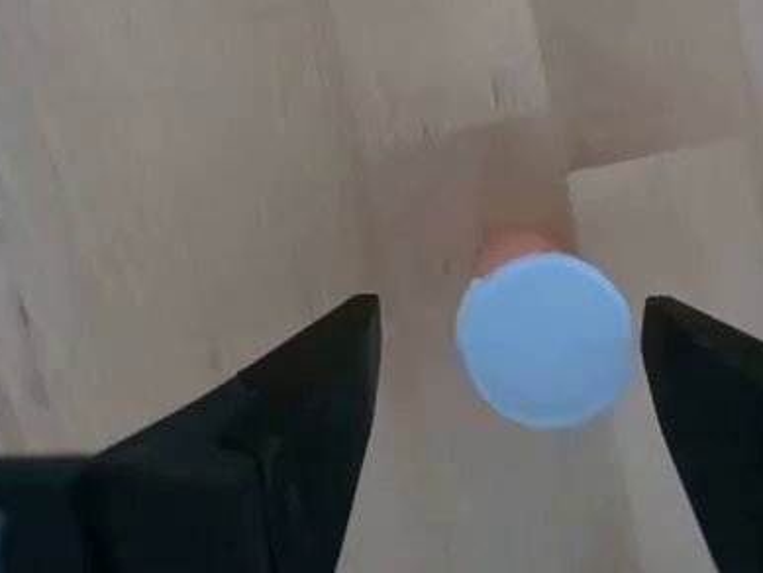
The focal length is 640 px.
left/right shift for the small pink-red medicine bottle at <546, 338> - 0.3 cm right
